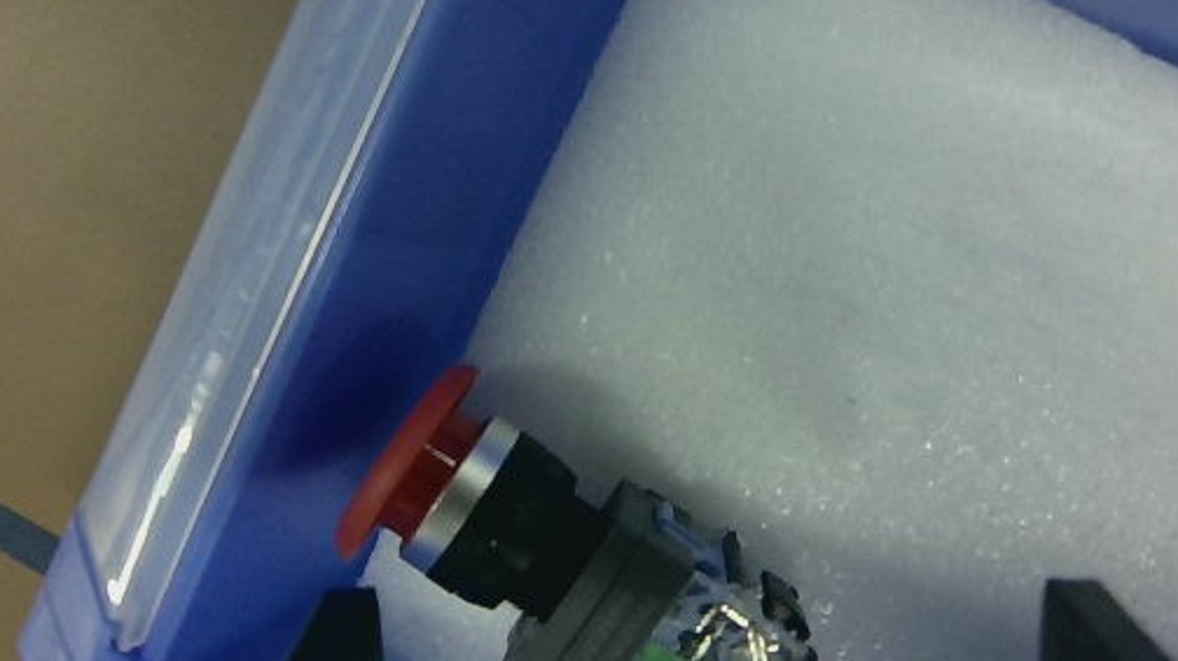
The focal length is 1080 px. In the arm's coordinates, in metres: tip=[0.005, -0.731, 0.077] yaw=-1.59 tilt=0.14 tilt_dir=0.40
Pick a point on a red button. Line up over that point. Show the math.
Red button: at (564, 582)
Going straight down, the gripper lands at: (702, 568)
Gap right in the image ≈ -0.023 m
Gap up in the image ≈ -0.002 m
Image right, in the arm's axes = (cos(yaw), sin(yaw)) = (cos(-1.59), sin(-1.59)) = (-0.019, -1.000)
Image up, in the arm's axes = (-sin(yaw), cos(yaw)) = (1.000, -0.019)
Move = gap right · image right + gap up · image up = -0.023 · (-0.019, -1.000) + (-0.002) · (1.000, -0.019) = (-0.002, 0.023) m
New position = tip + move = (0.005, -0.731) + (-0.002, 0.023) = (0.003, -0.708) m
Distance to move = √((-0.002)² + 0.023²) = 0.023 m
Lined up before the move (within 0.02 m)? 0.023 ≥ 0.02, so no
